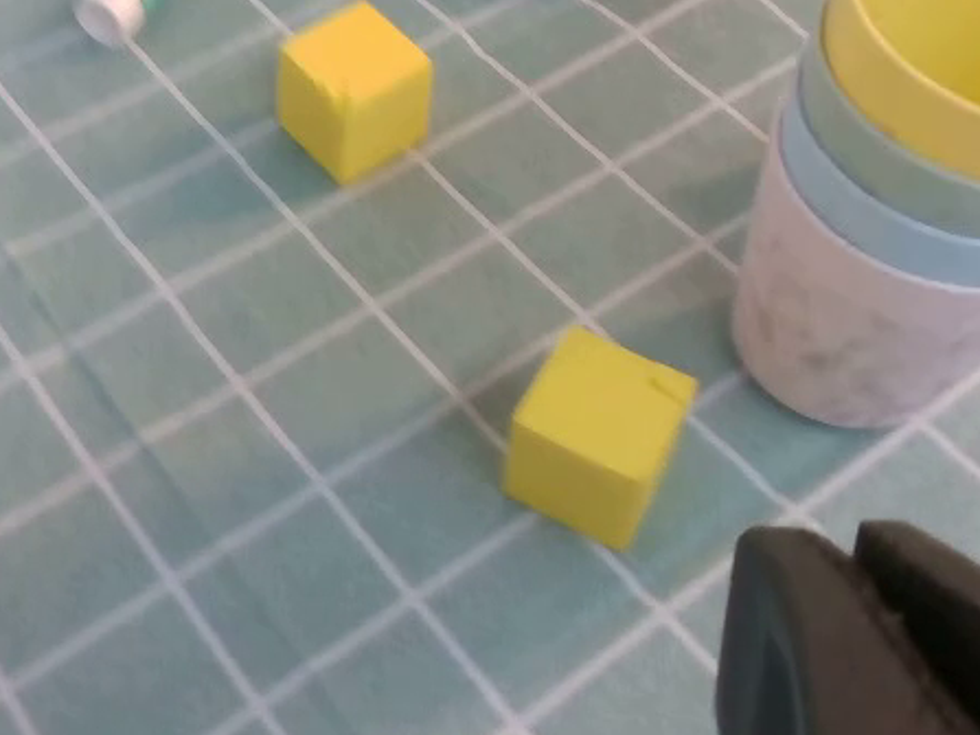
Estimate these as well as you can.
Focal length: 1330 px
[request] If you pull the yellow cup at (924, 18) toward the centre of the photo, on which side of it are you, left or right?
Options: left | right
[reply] left
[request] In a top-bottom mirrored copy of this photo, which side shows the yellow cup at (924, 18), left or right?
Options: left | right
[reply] right
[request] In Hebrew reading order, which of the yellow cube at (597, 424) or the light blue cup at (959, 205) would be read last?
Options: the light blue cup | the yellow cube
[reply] the yellow cube
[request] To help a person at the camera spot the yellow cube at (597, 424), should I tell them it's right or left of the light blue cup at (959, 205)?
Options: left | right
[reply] left
